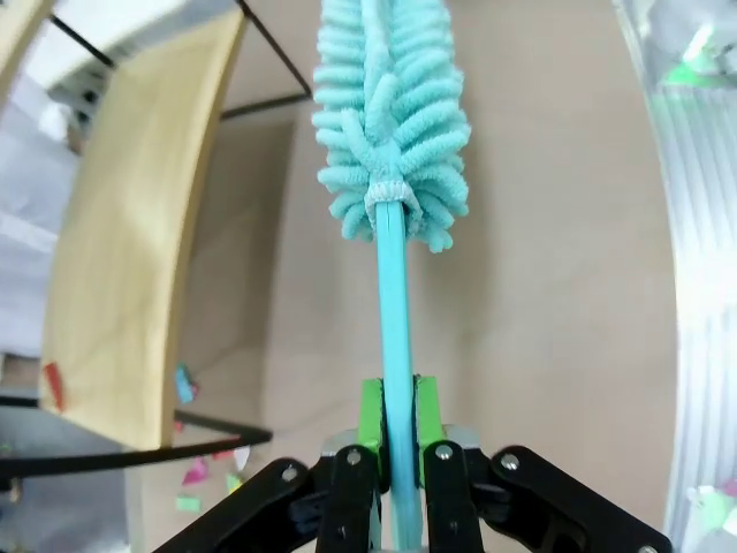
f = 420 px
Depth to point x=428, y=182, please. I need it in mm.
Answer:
145 millimeters
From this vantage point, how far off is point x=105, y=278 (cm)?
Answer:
29.8 centimeters
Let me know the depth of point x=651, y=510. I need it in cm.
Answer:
27.1 centimeters
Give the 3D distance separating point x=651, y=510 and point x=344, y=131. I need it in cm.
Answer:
38.2 centimeters
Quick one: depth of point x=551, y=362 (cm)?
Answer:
33.5 centimeters
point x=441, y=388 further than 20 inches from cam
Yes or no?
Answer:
no
